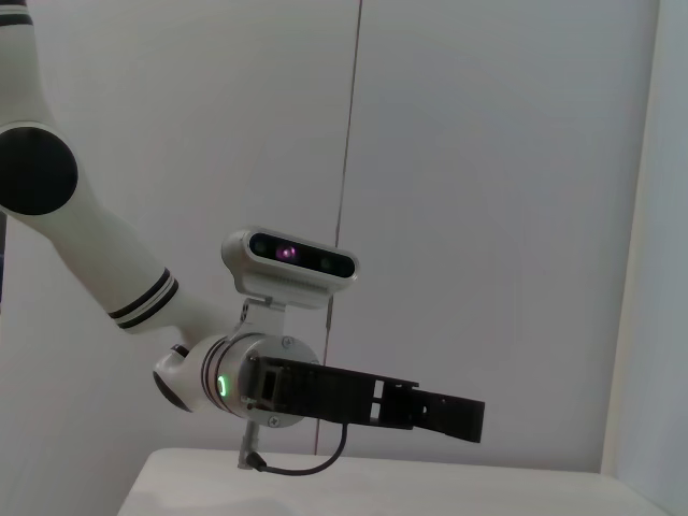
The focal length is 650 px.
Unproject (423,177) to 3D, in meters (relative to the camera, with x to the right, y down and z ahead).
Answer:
(0.088, -0.102, 0.804)

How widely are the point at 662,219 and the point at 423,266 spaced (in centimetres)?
29.5

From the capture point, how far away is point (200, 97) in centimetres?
75.7

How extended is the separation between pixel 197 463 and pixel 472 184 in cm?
46.7

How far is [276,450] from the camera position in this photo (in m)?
0.813

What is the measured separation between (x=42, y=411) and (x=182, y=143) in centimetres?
34.9

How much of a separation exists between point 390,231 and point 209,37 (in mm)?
311

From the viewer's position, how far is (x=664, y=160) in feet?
2.647

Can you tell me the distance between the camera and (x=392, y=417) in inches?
16.87

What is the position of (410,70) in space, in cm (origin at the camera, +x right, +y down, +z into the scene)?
(7.1, -23.1, 79.5)

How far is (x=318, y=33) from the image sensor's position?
0.773 metres

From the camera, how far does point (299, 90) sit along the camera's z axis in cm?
77.2

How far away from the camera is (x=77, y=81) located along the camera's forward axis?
2.441 feet

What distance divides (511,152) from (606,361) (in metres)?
0.305

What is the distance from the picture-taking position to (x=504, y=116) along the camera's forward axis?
822 millimetres

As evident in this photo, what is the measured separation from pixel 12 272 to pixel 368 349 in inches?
16.56

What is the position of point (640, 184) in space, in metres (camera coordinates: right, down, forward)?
(0.375, -0.099, 0.854)

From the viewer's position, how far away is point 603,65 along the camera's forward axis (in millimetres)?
843
